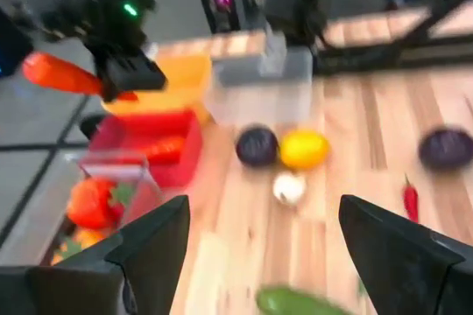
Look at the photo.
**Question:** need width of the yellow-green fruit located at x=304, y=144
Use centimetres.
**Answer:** 7.0 centimeters

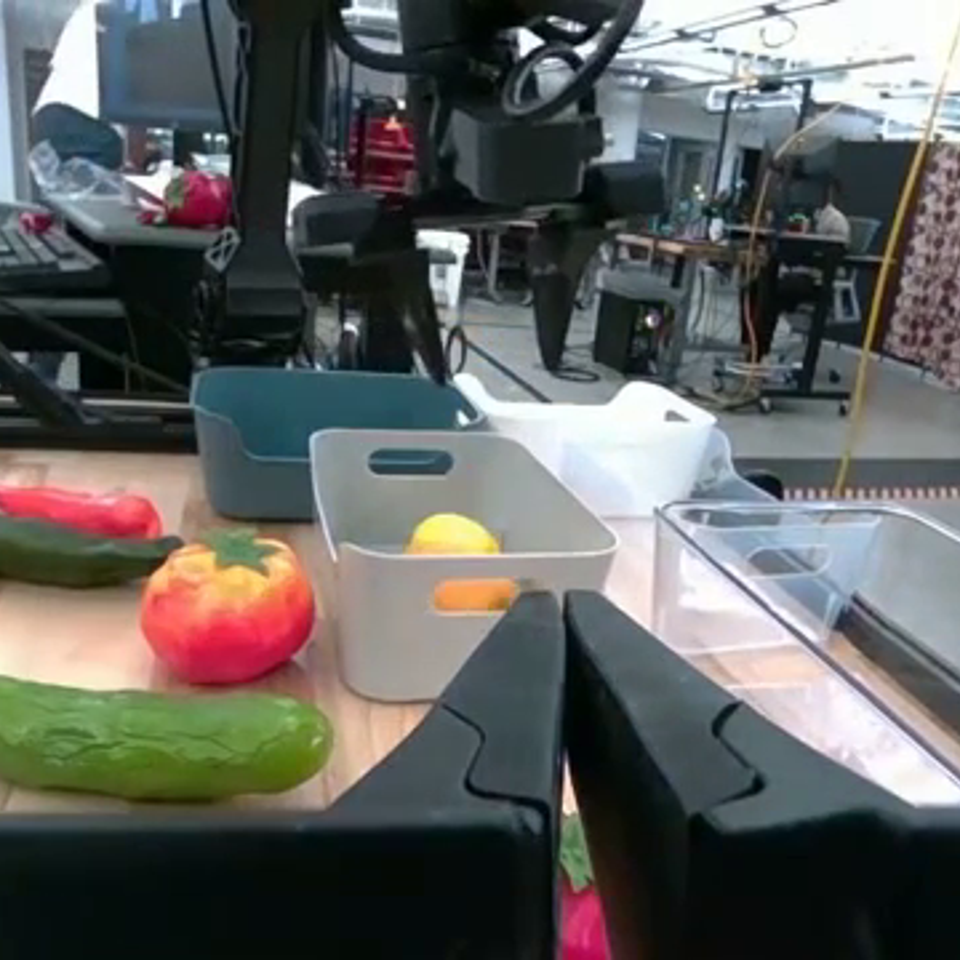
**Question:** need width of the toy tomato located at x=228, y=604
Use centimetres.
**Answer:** 7.4 centimeters

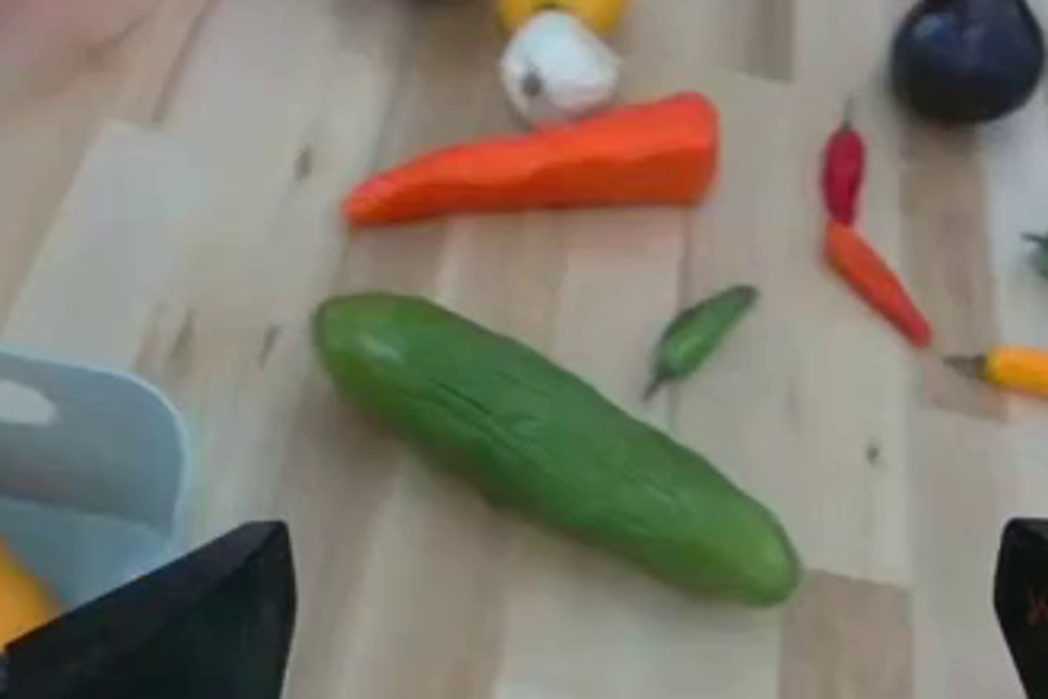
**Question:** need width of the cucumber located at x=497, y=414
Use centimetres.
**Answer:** 4.3 centimeters

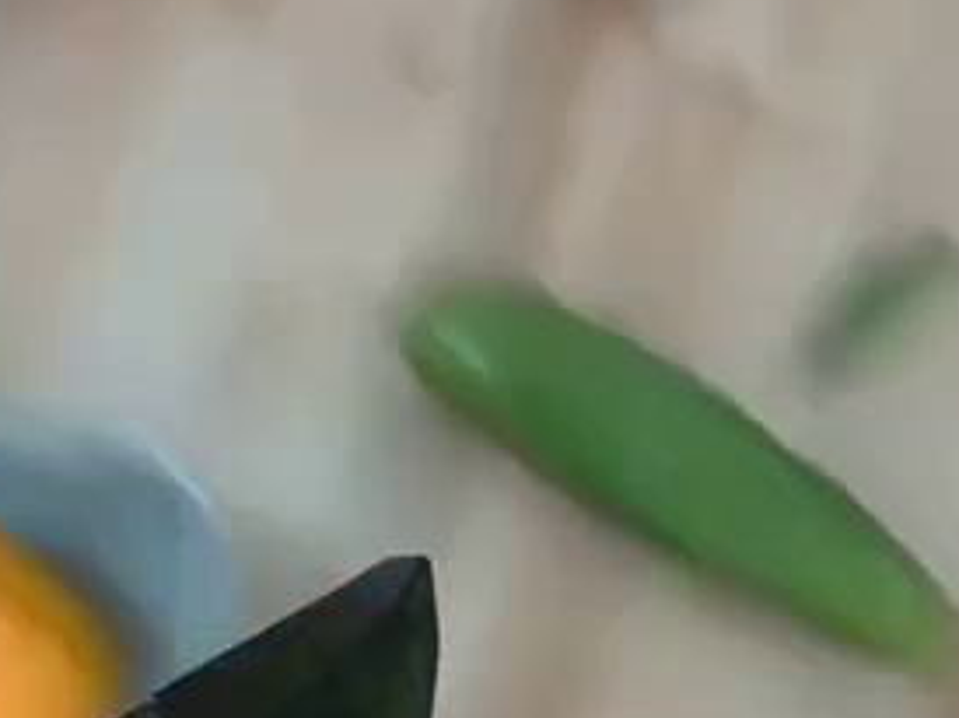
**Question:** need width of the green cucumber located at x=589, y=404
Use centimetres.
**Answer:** 4.1 centimeters

